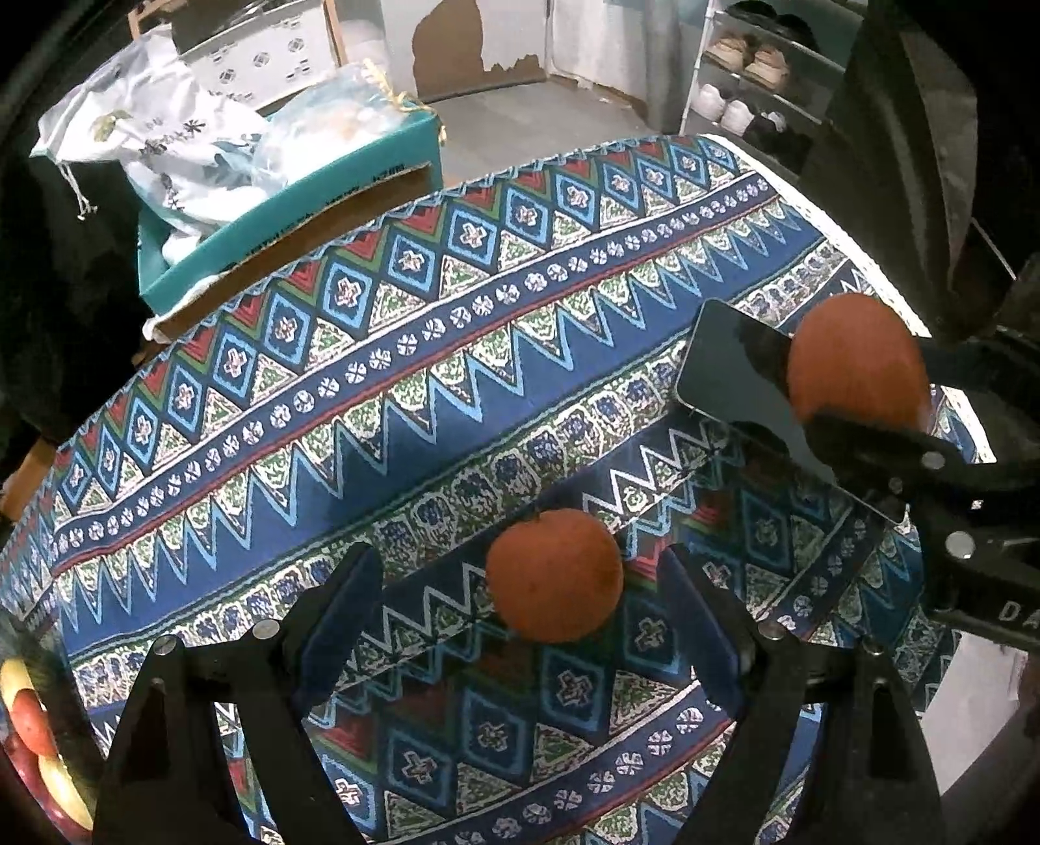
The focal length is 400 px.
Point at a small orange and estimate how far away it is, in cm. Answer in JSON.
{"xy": [554, 567], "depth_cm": 11.2}
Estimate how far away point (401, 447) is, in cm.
16.6
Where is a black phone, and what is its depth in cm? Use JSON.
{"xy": [734, 364], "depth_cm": 17.5}
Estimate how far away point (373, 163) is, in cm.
30.8
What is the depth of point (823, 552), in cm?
14.4
